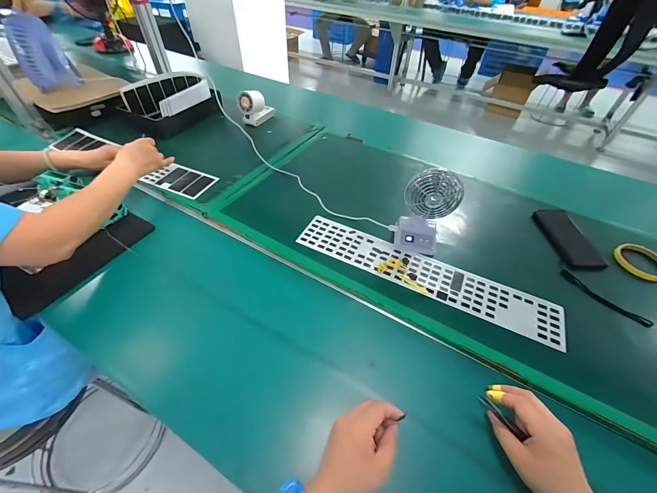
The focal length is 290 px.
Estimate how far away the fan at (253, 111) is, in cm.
90.0
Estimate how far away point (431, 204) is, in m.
0.50
